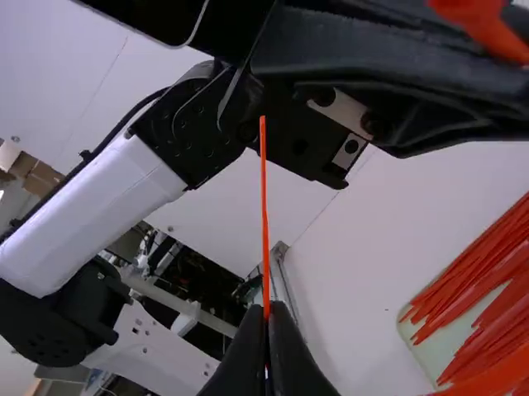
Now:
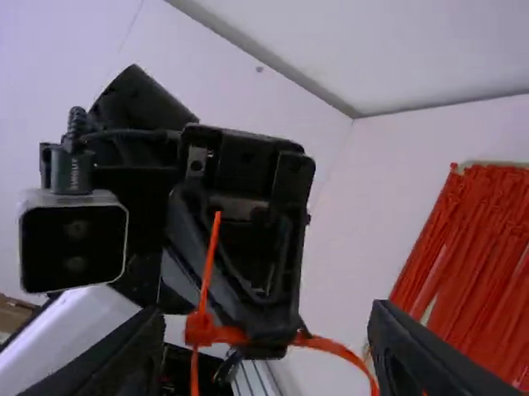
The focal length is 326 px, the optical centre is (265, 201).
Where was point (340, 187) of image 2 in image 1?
hidden
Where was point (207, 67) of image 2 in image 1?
out of view
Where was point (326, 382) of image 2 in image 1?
[350, 330]
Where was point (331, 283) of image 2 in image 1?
[379, 235]
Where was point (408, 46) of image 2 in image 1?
out of view
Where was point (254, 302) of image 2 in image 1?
on the gripper
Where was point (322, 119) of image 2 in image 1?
hidden
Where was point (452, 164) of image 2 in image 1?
out of view
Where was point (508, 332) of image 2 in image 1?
out of view
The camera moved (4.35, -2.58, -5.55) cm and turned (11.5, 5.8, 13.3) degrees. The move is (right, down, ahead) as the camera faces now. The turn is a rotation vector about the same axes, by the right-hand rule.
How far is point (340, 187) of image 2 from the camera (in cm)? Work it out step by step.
Same point in image 1: hidden, so can't triangulate
Depth by eye ≈ 82.7 cm
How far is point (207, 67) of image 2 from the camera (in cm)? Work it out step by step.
Same point in image 1: out of view, so can't triangulate
Depth by eye ≈ 77.4 cm
